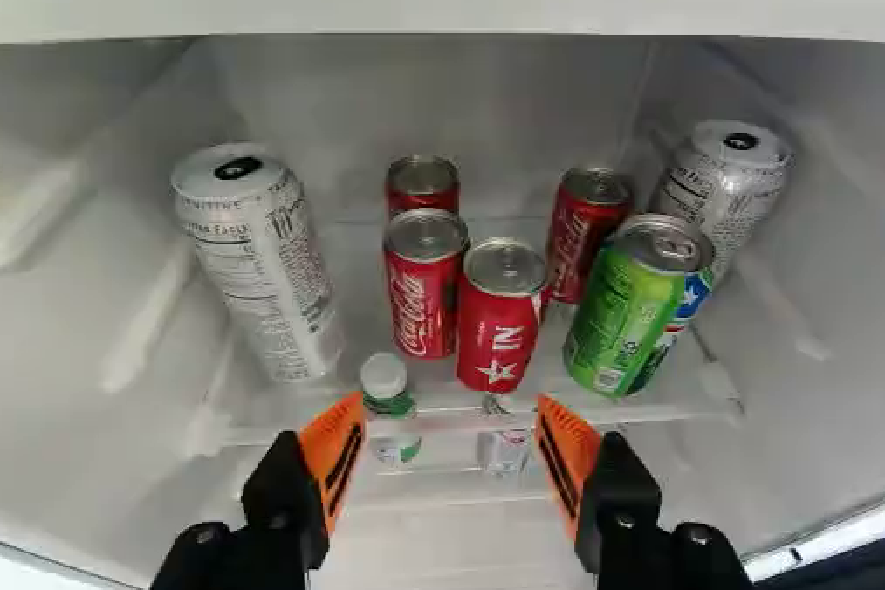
What's the length of the vector from the bright green metal can to the white-capped bottle?

Around 205 mm.

Would you mind estimating how wide the bright green metal can is?

Around 52 mm.

Compute the real length of the bright green metal can.

Around 125 mm.

Give me the depth of the bright green metal can.

Around 245 mm.

what is distance of the white-capped bottle to the camera

Around 361 mm.

